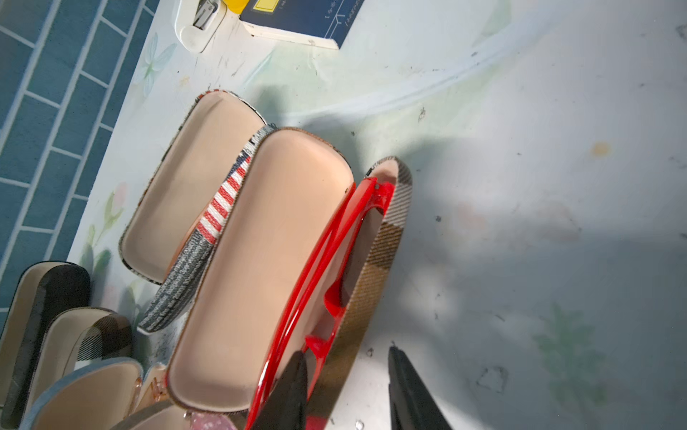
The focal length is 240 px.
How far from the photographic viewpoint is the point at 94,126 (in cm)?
41.9

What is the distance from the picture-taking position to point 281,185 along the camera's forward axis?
0.136m

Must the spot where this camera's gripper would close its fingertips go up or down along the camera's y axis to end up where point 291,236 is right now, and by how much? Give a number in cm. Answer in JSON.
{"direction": "up", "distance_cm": 4.2}

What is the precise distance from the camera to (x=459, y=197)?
132 mm

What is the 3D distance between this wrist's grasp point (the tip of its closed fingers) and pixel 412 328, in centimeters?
5.0

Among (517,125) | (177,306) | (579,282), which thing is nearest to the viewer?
(579,282)

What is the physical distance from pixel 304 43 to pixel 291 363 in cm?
22.7

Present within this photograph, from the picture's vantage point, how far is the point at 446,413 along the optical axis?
4.56 inches

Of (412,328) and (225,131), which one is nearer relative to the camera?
(412,328)

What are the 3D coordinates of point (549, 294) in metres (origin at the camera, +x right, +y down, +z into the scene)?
(0.092, 0.031, 0.108)

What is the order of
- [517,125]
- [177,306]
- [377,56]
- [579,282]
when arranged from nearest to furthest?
[579,282] → [517,125] → [177,306] → [377,56]

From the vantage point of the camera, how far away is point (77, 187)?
0.419 m

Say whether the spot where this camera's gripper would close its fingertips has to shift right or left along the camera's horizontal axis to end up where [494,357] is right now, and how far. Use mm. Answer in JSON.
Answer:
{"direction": "right", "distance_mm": 69}

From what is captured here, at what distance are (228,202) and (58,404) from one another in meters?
0.155

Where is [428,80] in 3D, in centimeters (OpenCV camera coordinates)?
(5.4, -8.2, 15.3)

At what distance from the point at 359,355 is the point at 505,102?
0.154 m

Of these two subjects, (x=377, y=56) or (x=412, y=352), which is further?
(x=377, y=56)

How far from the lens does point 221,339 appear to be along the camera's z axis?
0.434 ft

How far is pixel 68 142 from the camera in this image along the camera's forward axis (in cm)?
39.8

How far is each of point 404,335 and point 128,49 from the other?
0.616 metres

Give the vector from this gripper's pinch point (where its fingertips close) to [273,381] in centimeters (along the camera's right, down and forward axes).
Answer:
(-3.0, 1.2, 0.5)

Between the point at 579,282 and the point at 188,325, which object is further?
the point at 188,325

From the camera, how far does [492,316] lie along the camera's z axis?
115mm

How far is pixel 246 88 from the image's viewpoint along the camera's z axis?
0.788 feet

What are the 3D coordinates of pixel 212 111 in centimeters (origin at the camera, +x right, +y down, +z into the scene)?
(-9.6, -7.3, 17.5)

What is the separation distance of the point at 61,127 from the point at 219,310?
19.73 inches

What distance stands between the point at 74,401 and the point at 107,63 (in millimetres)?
499
